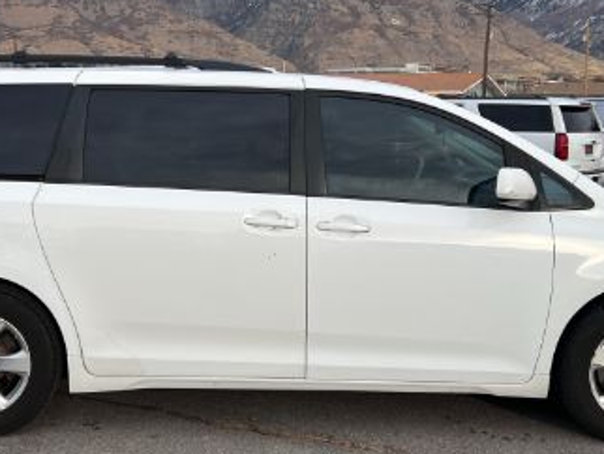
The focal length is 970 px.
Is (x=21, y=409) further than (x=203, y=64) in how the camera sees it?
No

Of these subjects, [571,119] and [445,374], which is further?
[571,119]

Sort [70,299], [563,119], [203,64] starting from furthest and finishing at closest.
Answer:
[563,119]
[203,64]
[70,299]

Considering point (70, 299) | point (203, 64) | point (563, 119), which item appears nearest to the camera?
point (70, 299)

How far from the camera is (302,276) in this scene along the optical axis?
4.37 m

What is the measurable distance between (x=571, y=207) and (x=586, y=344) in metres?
0.62

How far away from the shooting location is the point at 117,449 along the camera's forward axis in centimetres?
441

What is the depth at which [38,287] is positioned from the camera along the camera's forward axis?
4336mm

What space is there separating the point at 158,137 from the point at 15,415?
4.65 feet

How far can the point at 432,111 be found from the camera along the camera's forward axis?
461 centimetres

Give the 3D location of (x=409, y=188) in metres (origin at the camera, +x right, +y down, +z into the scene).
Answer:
(0.49, -0.18, 4.49)

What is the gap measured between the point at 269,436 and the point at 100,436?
0.79 meters

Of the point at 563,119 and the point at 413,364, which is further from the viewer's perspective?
the point at 563,119

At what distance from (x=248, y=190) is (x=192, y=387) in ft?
3.08

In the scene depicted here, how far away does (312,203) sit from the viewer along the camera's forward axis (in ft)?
14.4

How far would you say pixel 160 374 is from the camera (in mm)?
4444

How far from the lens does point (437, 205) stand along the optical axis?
176 inches

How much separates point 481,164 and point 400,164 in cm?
38

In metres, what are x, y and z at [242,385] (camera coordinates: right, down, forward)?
(-0.27, 0.72, 4.49)

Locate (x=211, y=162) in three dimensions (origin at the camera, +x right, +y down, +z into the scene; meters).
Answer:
(-0.42, -0.30, 4.44)

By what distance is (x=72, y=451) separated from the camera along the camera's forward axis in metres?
4.36

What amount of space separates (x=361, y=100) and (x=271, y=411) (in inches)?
64.3

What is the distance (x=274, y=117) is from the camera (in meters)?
4.53
